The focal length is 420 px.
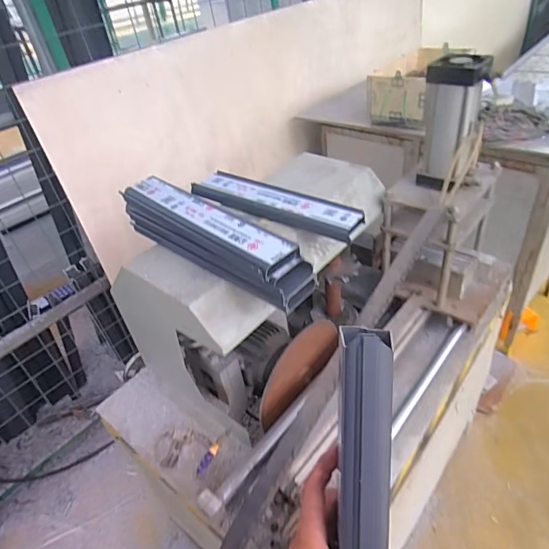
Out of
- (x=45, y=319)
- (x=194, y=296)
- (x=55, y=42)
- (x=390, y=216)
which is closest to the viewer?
(x=194, y=296)

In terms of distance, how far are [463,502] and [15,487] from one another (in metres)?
1.646

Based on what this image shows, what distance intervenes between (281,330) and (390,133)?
1057mm

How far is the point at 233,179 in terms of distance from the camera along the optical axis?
95.8 centimetres

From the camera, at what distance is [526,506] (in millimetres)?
1396

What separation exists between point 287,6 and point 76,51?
0.961 meters

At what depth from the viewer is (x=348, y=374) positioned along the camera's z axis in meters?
0.315

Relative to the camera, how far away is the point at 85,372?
205.9 centimetres

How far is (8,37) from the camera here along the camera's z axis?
1247mm

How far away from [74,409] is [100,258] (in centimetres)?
83.6

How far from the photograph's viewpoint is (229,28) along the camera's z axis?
1589 millimetres

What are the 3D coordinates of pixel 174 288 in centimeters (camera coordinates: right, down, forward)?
(-17.3, 2.5, 72.6)

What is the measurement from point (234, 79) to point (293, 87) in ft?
1.291

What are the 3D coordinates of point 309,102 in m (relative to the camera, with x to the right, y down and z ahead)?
(0.174, -0.853, 2.075)

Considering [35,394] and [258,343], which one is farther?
[35,394]

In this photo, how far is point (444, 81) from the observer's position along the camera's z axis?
81.5 centimetres

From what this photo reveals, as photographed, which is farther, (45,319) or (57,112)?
(45,319)

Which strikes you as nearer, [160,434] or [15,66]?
[160,434]

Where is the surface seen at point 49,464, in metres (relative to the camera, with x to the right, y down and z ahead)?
(-0.893, 0.756, 1.670)

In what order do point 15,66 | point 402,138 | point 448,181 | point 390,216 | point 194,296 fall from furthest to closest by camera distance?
point 402,138 > point 15,66 > point 390,216 > point 448,181 > point 194,296

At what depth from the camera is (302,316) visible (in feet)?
4.266

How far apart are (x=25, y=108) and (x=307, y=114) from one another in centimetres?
132.2

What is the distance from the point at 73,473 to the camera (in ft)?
5.463
